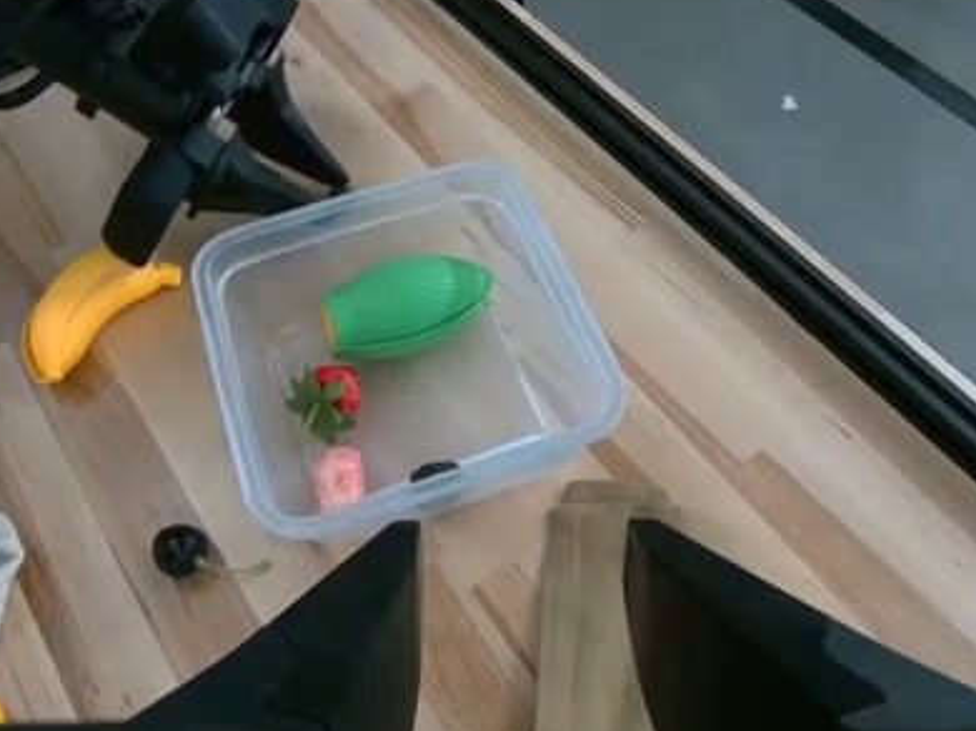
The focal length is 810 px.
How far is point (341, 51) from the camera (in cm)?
56.1
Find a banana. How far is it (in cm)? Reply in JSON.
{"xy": [98, 286], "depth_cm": 44.2}
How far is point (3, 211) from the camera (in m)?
0.504
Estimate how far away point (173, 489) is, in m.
0.408
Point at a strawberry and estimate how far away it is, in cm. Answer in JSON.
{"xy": [326, 391], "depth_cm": 39.5}
